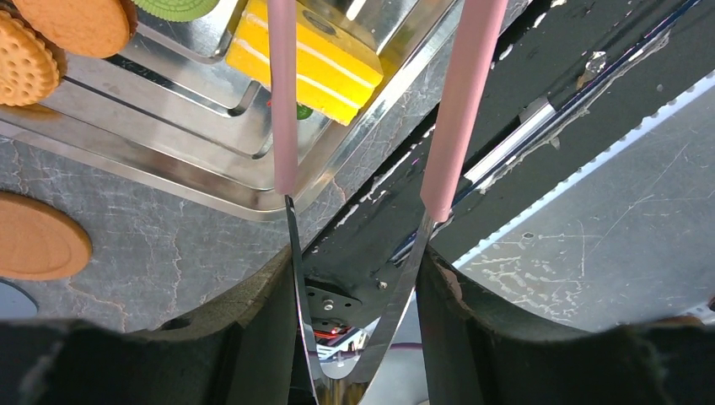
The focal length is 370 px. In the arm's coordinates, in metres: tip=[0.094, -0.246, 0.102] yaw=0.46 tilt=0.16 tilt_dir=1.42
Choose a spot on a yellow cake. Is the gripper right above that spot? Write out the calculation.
Yellow cake: at (338, 63)
Spot straight below the gripper: (345, 136)
Error right in the image ~ -0.003 m
Error up in the image ~ 0.051 m
Image right, in the arm's axes = (cos(yaw), sin(yaw)) = (cos(0.46), sin(0.46)) = (0.896, 0.444)
Image up, in the arm's axes = (-sin(yaw), cos(yaw)) = (-0.444, 0.896)
Move = error right * image right + error up * image up = -0.003 * (0.896, 0.444) + 0.051 * (-0.444, 0.896) = (-0.025, 0.044) m
Goal = tip + move = (0.094, -0.246) + (-0.025, 0.044) = (0.069, -0.202) m
Length of the move = sqrt((-0.025)**2 + 0.044**2) = 0.051 m
Lined up (within 0.02 m)? 0.051 >= 0.02, so no
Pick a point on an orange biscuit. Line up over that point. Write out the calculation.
Orange biscuit: at (85, 25)
Spot straight below the gripper: (345, 136)
Error right in the image ~ -0.112 m
Error up in the image ~ 0.065 m
Image right, in the arm's axes = (cos(yaw), sin(yaw)) = (cos(0.46), sin(0.46)) = (0.896, 0.444)
Image up, in the arm's axes = (-sin(yaw), cos(yaw)) = (-0.444, 0.896)
Move = error right * image right + error up * image up = -0.112 * (0.896, 0.444) + 0.065 * (-0.444, 0.896) = (-0.129, 0.009) m
Goal = tip + move = (0.094, -0.246) + (-0.129, 0.009) = (-0.035, -0.237) m
Length of the move = sqrt((-0.129)**2 + 0.009**2) = 0.129 m
Already lined up (within 0.02 m)? 0.129 >= 0.02, so no
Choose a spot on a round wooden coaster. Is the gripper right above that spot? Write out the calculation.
Round wooden coaster: at (45, 245)
Spot straight below the gripper: (345, 136)
Error right in the image ~ -0.211 m
Error up in the image ~ -0.077 m
Image right, in the arm's axes = (cos(yaw), sin(yaw)) = (cos(0.46), sin(0.46)) = (0.896, 0.444)
Image up, in the arm's axes = (-sin(yaw), cos(yaw)) = (-0.444, 0.896)
Move = error right * image right + error up * image up = -0.211 * (0.896, 0.444) + (-0.077) * (-0.444, 0.896) = (-0.155, -0.163) m
Goal = tip + move = (0.094, -0.246) + (-0.155, -0.163) = (-0.061, -0.409) m
Length of the move = sqrt((-0.155)**2 + (-0.163)**2) = 0.225 m
Lined up (within 0.02 m)? 0.225 >= 0.02, so no
